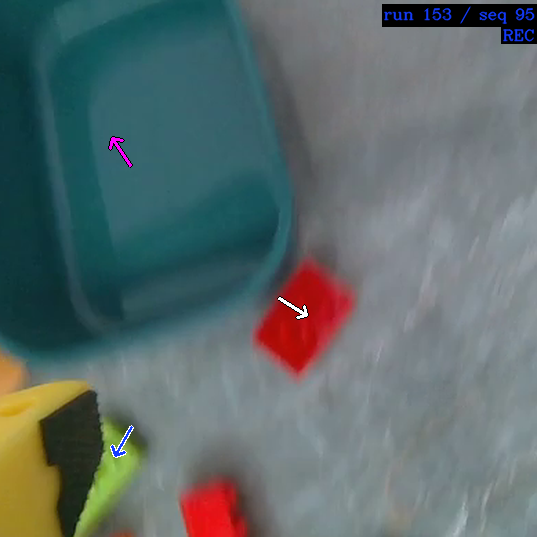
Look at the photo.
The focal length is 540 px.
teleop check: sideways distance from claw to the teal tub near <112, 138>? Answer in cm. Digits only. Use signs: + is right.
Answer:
-13
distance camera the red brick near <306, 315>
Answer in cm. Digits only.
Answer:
27
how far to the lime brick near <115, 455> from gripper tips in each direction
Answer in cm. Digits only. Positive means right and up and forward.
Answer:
(-11, -17, 13)
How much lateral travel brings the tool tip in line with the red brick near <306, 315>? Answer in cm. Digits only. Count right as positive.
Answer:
-1
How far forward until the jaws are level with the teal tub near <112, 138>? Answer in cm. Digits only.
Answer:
25
